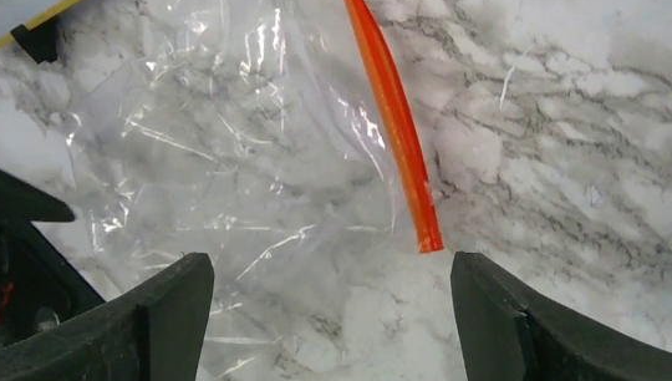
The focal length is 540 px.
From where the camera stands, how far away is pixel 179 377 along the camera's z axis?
12.2cm

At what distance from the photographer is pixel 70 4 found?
42.4 cm

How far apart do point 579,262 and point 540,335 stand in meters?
0.230

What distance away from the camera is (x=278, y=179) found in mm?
373

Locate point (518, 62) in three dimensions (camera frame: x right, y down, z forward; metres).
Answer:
(0.106, -0.074, 0.308)

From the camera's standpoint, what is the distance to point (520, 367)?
0.090 m

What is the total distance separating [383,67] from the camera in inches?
12.83

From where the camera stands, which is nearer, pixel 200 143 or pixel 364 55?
pixel 364 55

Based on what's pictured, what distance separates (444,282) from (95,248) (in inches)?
11.30

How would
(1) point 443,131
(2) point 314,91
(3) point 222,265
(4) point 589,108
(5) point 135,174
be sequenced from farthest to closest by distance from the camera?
(5) point 135,174 > (3) point 222,265 > (2) point 314,91 > (1) point 443,131 > (4) point 589,108

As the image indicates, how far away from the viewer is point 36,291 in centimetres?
46.0

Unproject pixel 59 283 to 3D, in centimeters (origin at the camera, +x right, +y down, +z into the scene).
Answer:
(-22.8, 7.6, 45.0)

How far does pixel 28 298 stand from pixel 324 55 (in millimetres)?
329

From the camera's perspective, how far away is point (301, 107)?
0.366 metres

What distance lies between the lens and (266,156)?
377mm

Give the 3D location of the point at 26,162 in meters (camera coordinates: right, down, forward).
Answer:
(-0.270, -0.024, 0.479)

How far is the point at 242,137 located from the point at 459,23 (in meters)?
0.167

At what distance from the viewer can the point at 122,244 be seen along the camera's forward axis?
1.411ft

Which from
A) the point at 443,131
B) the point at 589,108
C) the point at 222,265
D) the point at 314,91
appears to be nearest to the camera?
the point at 589,108

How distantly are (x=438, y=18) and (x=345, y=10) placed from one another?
0.064 m

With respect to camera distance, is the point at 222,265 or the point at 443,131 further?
the point at 222,265

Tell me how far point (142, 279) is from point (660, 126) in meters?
0.366
